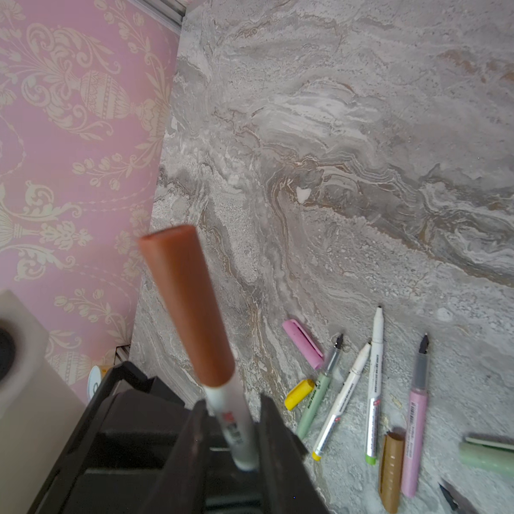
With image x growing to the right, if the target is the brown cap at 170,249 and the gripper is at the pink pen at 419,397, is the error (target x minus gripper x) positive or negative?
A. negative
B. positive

A. negative

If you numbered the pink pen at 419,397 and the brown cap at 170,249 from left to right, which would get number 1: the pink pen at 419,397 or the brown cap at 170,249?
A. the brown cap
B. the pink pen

A. the brown cap

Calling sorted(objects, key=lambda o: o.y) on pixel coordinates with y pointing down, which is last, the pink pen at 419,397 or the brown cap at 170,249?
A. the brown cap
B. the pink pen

B. the pink pen

